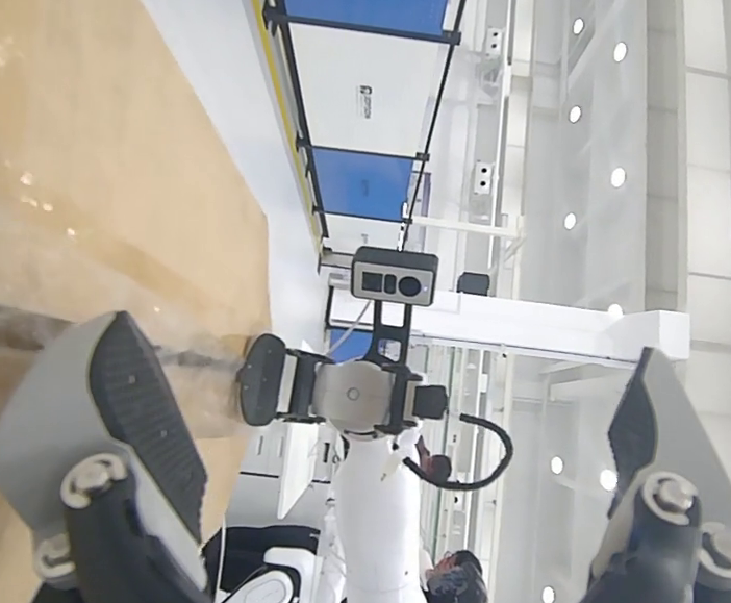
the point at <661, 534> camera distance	3 inches
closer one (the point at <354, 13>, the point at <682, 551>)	the point at <682, 551>
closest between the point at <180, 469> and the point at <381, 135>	the point at <180, 469>
